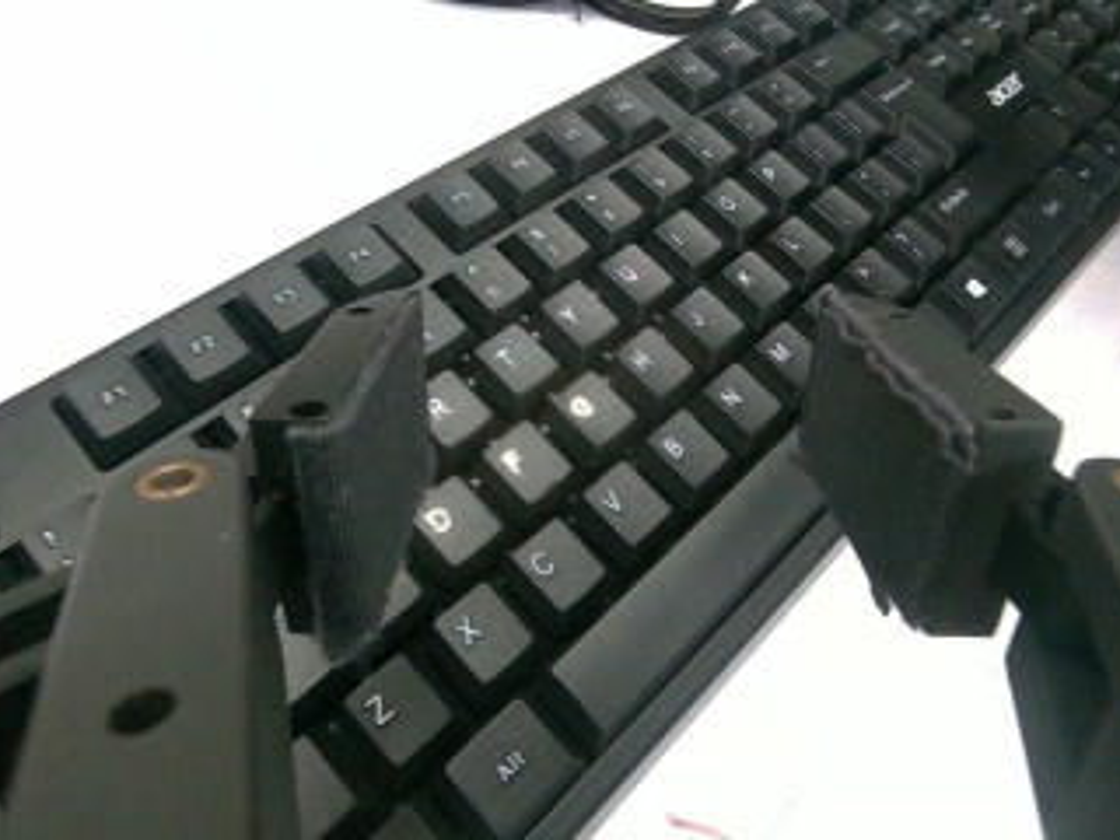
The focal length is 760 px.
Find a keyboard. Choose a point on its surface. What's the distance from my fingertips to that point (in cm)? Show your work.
Where the fingertips would meet: pixel (600, 387), depth ≈ 10.8 cm
Keyboard: pixel (897, 148), depth ≈ 21.6 cm
Forward = object depth - fingertip depth = 21.6 - 10.8 = 10.8 cm
Right of the fingertips ≈ 9.0 cm
Down from the fingertips ≈ -7.3 cm
Total distance = √(forward² + right² + down²) = √(10.8² + 9.0² + (-7.3)²) = 15.8 cm
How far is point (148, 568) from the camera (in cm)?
6.4
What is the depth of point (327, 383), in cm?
8.5
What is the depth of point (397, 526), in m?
0.096
